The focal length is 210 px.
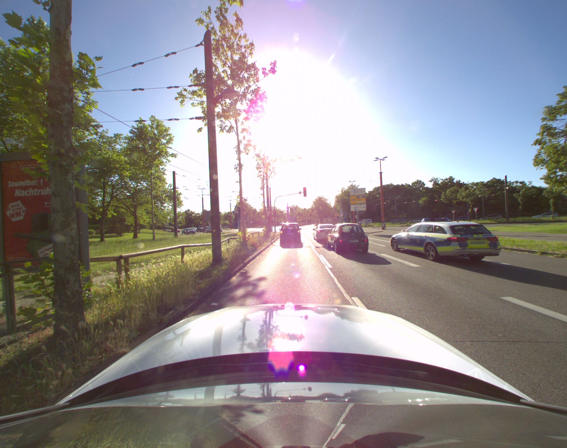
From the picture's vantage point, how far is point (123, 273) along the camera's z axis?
471 cm

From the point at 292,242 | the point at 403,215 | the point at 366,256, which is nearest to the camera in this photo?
the point at 366,256

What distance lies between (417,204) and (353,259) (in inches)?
2728

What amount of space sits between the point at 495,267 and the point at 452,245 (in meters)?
1.33

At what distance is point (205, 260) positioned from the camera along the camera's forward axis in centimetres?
781

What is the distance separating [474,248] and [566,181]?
16.6 m

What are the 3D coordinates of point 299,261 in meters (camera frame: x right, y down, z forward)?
(0.48, 1.53, 8.42)

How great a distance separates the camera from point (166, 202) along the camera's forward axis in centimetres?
3272

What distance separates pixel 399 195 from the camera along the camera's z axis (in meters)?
69.0

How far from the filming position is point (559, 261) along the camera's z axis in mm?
7242

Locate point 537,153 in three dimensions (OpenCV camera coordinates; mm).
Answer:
(20776, -5656, 17642)

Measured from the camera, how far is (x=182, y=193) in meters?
38.8

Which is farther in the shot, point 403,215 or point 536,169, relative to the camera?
point 403,215

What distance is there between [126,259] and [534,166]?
90.2 ft

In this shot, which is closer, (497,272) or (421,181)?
(497,272)

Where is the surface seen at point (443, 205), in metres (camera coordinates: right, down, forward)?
(48.37, -5.29, 65.69)

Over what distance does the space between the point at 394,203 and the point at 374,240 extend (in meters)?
60.3

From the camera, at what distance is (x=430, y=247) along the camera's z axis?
323 inches

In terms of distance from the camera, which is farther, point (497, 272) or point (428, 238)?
point (428, 238)

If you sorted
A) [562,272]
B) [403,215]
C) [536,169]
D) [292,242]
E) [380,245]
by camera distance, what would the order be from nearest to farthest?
[562,272]
[380,245]
[292,242]
[536,169]
[403,215]

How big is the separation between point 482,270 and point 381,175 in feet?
113

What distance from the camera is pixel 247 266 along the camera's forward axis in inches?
306

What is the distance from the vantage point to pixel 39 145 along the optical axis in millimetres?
2470
